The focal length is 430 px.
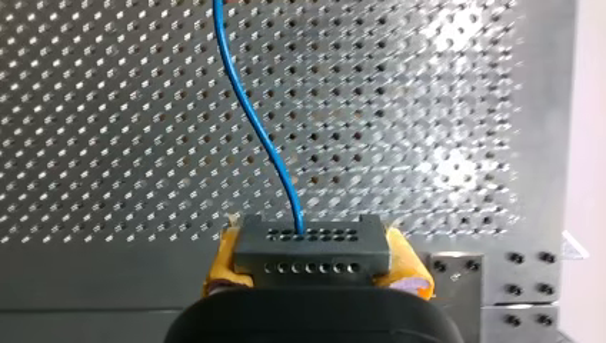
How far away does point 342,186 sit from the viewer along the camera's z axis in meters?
0.397

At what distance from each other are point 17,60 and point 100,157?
0.113 metres

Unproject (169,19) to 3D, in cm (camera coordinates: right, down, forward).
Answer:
(-12.0, -14.6, 38.3)

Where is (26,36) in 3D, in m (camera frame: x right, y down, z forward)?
(-0.250, -0.132, 0.386)

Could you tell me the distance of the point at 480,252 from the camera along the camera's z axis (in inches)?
15.79

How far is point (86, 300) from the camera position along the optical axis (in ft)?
1.351

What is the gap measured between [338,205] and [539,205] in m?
0.185

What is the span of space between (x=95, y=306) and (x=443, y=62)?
0.395 meters

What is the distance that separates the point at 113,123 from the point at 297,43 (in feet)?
0.598

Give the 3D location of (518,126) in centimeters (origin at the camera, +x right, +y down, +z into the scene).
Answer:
(19.2, -5.1, 38.9)

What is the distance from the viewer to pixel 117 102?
1.285 ft

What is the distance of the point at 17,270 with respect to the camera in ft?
1.344

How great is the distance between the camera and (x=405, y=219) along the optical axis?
40.0 cm

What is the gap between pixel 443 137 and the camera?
391 mm

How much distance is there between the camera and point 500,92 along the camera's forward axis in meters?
0.386

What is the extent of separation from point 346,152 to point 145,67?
0.197 metres

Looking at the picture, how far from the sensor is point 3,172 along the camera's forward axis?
400mm

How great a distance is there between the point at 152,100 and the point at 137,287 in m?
0.176
